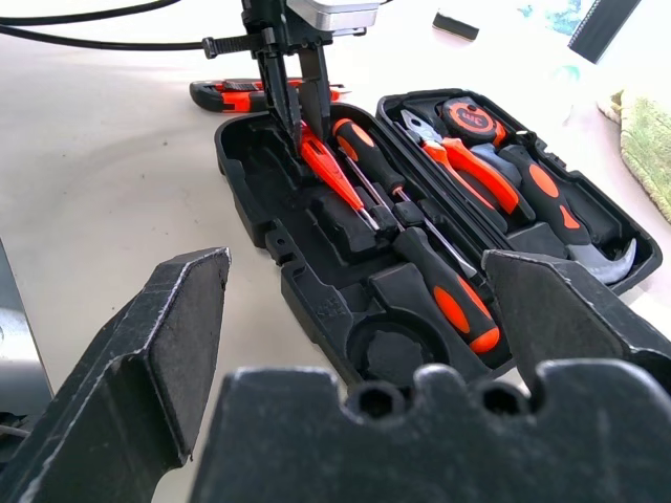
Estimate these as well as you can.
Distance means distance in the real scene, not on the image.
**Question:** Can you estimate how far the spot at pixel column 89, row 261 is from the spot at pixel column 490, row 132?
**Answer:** 34.2 cm

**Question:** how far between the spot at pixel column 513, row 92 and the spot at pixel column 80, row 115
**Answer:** 45.1 cm

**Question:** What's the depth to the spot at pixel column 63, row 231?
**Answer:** 24.8 cm

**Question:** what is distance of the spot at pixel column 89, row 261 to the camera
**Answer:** 23.8 cm

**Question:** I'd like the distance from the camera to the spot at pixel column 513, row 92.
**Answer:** 48.5 cm

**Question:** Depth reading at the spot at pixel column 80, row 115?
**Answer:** 31.7 cm

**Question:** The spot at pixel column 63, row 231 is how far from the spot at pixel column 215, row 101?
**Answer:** 16.1 cm

